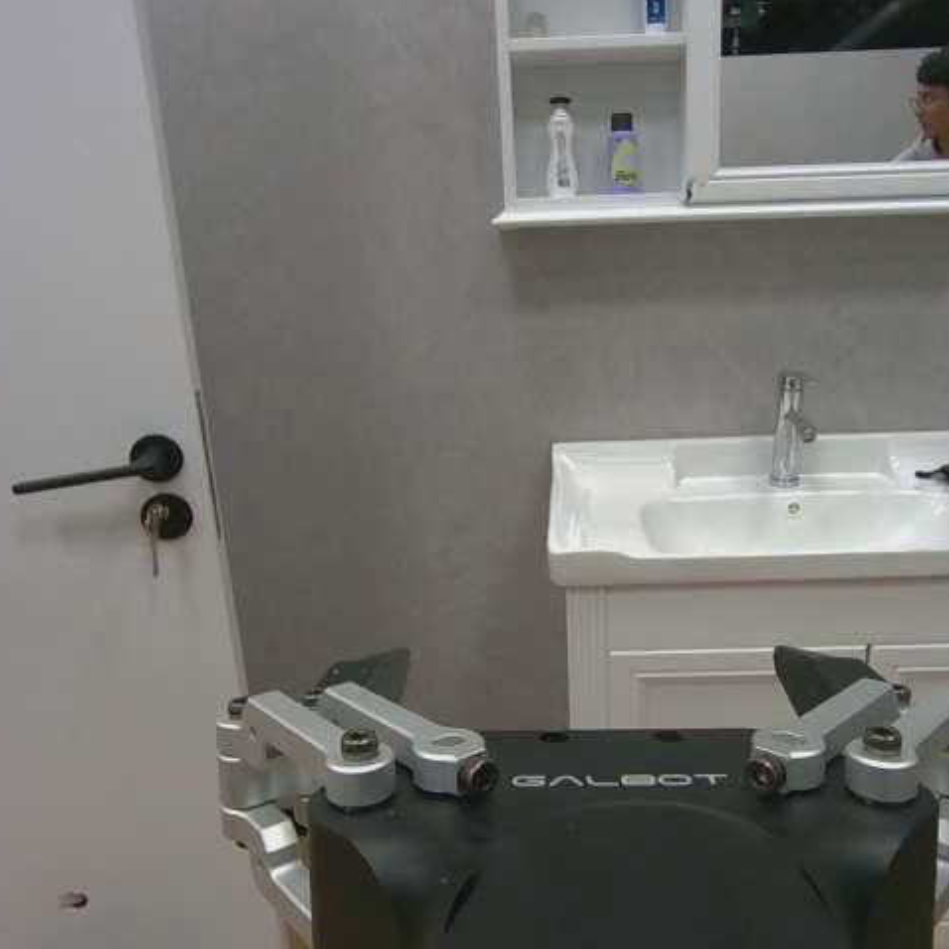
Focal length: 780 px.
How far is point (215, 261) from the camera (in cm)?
131.2
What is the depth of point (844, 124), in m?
1.172
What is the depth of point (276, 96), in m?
1.244
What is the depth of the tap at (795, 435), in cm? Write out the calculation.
Actual span ~ 19.0 cm
Opposite edges: (791, 486), (801, 373)
Apparent span = sqrt((801 - 791)**2 + (486 - 373)**2) = 113 px
Distance = focal length * actual span / apparent span = 780 * 19.0 / 113 = 131.2 cm
